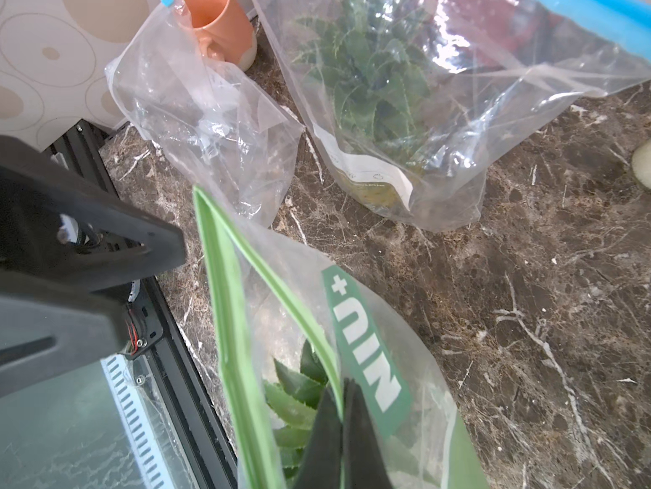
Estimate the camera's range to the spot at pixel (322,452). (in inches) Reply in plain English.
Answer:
It's roughly 2.6 inches from the lens.
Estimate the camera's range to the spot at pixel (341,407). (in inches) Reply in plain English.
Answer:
It's roughly 3.1 inches from the lens.
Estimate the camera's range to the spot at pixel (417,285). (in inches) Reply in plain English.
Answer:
It's roughly 14.2 inches from the lens.
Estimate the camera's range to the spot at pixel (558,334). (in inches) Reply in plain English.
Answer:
It's roughly 12.4 inches from the lens.
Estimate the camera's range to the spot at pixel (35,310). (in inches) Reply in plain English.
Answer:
It's roughly 3.2 inches from the lens.
